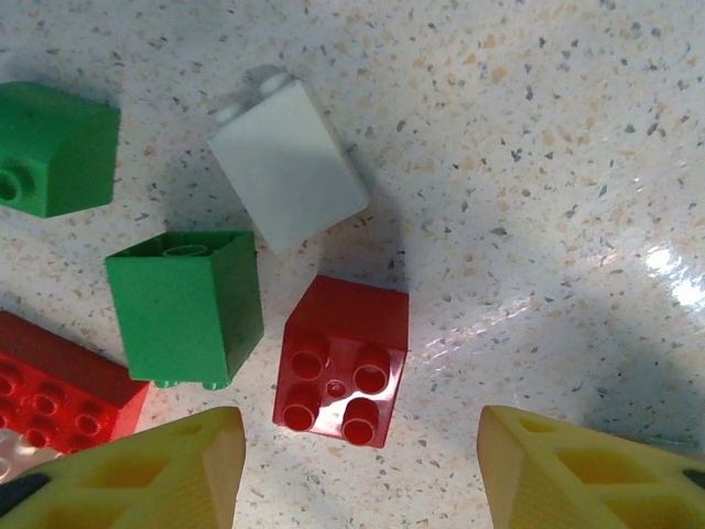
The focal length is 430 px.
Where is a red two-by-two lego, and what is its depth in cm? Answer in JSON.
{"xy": [339, 359], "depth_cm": 11.3}
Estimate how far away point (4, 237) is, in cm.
15.6
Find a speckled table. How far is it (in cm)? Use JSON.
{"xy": [529, 165], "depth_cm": 12.6}
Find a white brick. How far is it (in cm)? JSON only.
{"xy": [289, 165], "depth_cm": 11.9}
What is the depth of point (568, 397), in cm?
14.6
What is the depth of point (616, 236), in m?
0.129
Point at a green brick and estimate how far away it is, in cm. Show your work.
Location: (188, 303)
Edges: (117, 318), (260, 303)
Span in pixels = √((260 - 117)² + (318 - 303)²) = 144 px
Actual span ≈ 4.3 cm
Distance = focal length · actual span / span in pixels = 430 · 4.3 / 144 = 12.8 cm
